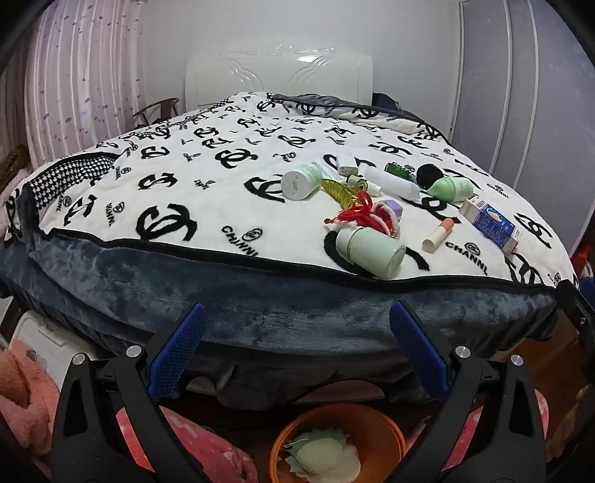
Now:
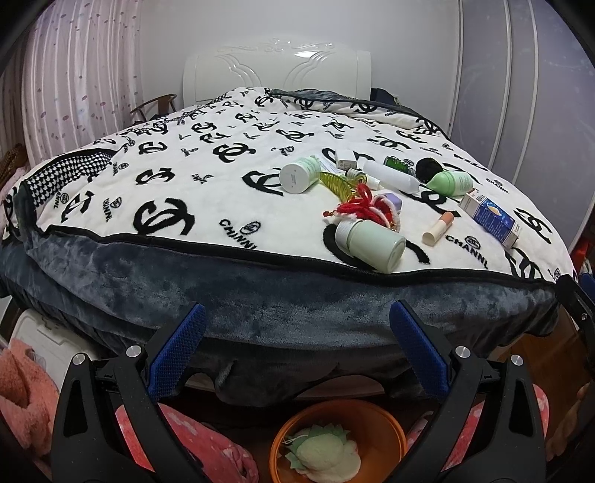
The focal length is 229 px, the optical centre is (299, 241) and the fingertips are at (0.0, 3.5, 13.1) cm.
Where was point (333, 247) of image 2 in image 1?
[333, 254]
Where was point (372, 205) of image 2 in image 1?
[373, 212]
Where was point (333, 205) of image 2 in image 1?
[334, 212]
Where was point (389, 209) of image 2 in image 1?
[389, 216]
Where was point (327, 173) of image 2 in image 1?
[328, 179]
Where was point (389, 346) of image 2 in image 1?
[388, 351]
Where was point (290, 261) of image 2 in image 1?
[291, 268]
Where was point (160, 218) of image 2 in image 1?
[162, 224]
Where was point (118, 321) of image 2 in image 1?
[121, 324]
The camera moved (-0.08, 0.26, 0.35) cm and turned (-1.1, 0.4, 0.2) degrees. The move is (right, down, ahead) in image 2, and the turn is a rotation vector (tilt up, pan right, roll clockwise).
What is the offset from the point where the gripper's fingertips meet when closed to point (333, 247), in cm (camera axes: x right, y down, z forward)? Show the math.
In image 1: (333, 254)
Lens distortion: small
Without the rotation = (333, 254) rotated by (1.1, -0.4, -0.2) degrees = (331, 249)
Shift in x = 331 - 333 = -2 px, too small to triangulate
Depth by eye ≈ 24.1 cm
Right of the camera = (x - centre x) · depth / focal length = (333 - 299) · 24.1 / 229 = 3.6 cm
Down from the camera = (y - centre y) · depth / focal length = (247 - 241) · 24.1 / 229 = 0.6 cm
From the fingertips = (right, down, depth) - fingertips = (3.6, 0.6, 24.1) - (0.0, 3.5, 13.1) = (3.6, -2.9, 11.0) cm
Would the fingertips close on that exact spot? no
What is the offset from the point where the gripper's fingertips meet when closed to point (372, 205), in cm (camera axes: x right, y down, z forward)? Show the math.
In image 1: (373, 212)
Lens distortion: small
Without the rotation = (373, 212) rotated by (1.1, -0.4, -0.2) degrees = (371, 207)
Shift in y = 207 - 205 = 2 px, too small to triangulate
Depth by eye ≈ 24.8 cm
Right of the camera ≈ 8.3 cm
Down from the camera ≈ -4.1 cm
From the fingertips = (right, down, depth) - fingertips = (8.3, -4.1, 24.8) - (0.0, 3.5, 13.1) = (8.3, -7.6, 11.7) cm
Would the fingertips close on that exact spot? no
